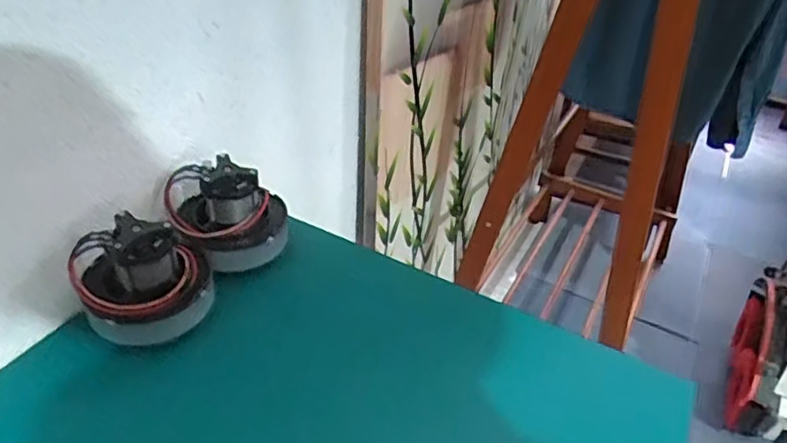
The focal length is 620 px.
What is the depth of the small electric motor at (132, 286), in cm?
63.2
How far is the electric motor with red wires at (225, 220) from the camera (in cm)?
72.0
